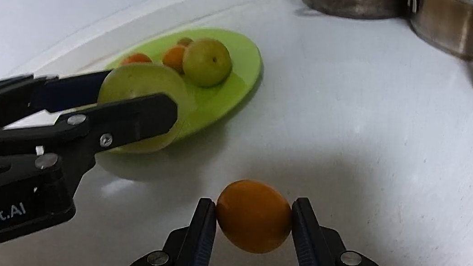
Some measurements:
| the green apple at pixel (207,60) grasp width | 4.8cm |
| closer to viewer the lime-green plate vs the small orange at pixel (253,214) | The small orange |
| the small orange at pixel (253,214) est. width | 3.4cm |
